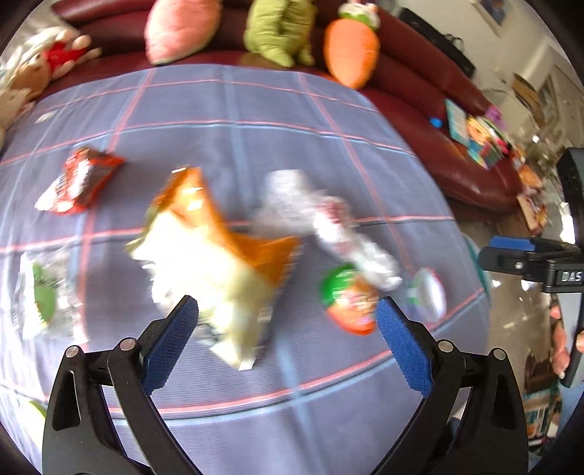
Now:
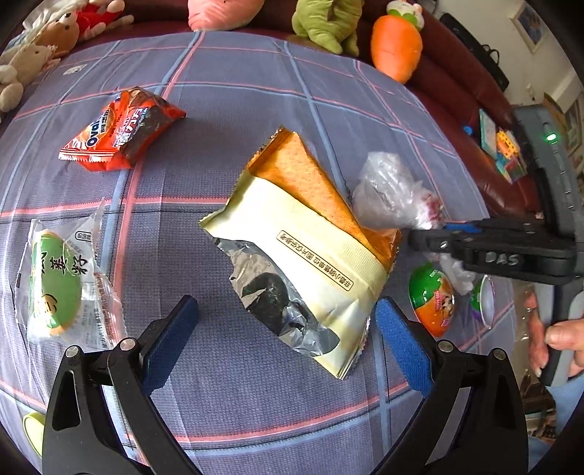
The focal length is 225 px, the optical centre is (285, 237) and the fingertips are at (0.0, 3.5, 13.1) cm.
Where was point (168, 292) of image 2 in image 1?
[114, 300]
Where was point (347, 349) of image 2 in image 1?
[240, 344]
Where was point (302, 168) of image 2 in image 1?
[194, 200]
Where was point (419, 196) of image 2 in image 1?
[317, 203]
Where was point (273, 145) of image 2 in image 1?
[172, 185]
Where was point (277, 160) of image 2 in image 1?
[175, 196]
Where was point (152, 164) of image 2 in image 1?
[102, 205]
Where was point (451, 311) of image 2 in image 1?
[371, 308]
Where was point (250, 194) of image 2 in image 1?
[155, 225]
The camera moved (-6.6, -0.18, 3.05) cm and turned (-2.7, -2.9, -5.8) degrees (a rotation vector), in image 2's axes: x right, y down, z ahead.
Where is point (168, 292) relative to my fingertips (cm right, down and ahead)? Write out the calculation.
Same point in image 1: (114, 300)
Lens distortion: too large to triangulate
Depth by eye ≈ 11.1 cm
Right of the camera ≈ -6.6 cm
Down from the camera ≈ 3.0 cm
From the fingertips = (right, down, depth) − fingertips = (-6.6, 3.0, 11.1) − (0.0, 3.5, 13.1) = (-6.6, -0.5, -2.0) cm
Between the fingers? no
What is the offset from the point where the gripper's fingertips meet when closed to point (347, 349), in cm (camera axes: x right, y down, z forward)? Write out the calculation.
Same point in image 1: (240, 344)
Lens distortion: too large to triangulate
Depth by eye ≈ 11.1 cm
Right of the camera ≈ 3.5 cm
Down from the camera ≈ 6.2 cm
From the fingertips = (right, down, depth) − fingertips = (3.5, 6.2, 11.1) − (0.0, 3.5, 13.1) = (3.5, 2.7, -2.0) cm
Between the fingers? no
